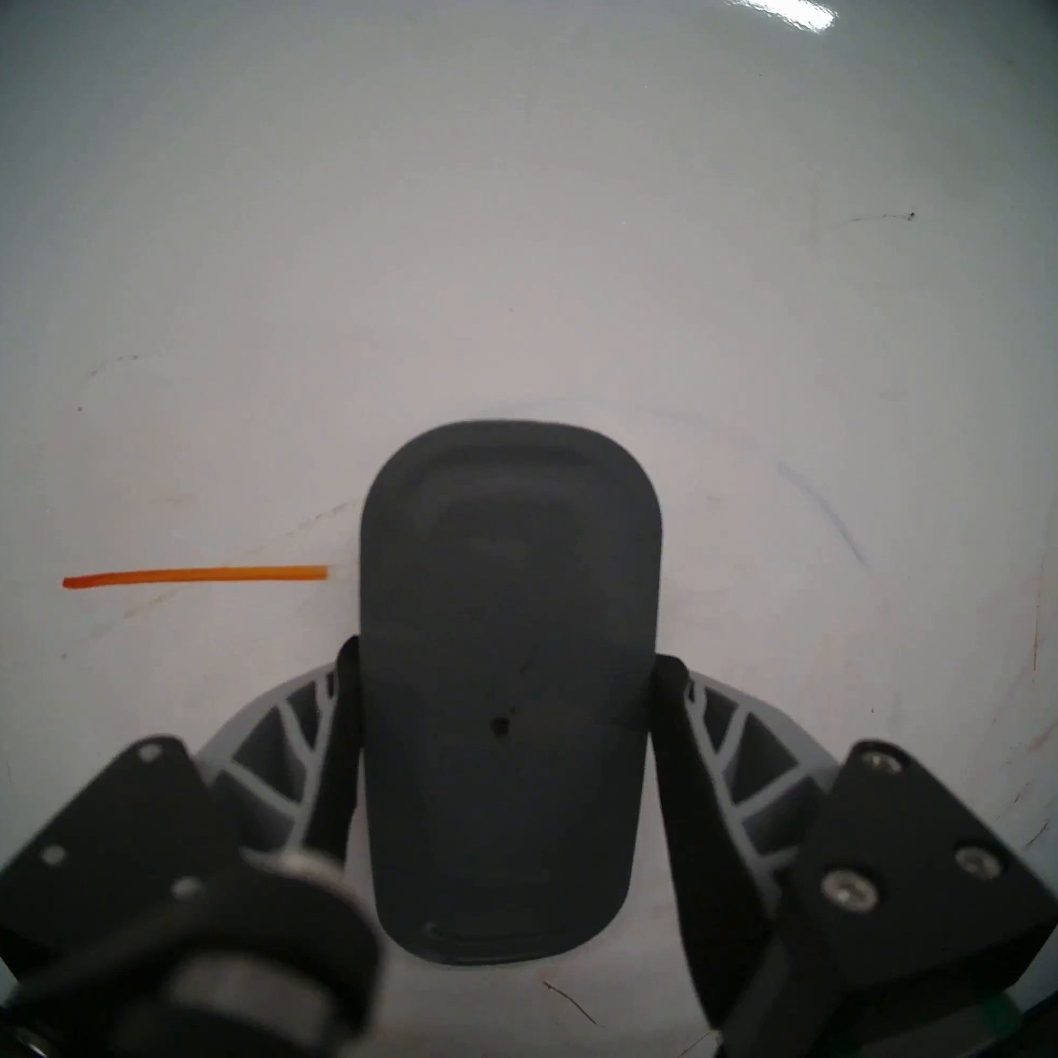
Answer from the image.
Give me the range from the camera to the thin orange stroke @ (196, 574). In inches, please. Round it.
Estimated at 4 inches.
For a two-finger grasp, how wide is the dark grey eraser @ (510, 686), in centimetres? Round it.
That'd be about 6 centimetres.
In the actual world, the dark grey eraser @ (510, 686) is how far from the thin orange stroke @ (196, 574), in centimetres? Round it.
Best guess: 7 centimetres.
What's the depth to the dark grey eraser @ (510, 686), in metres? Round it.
About 0.10 metres from the camera.
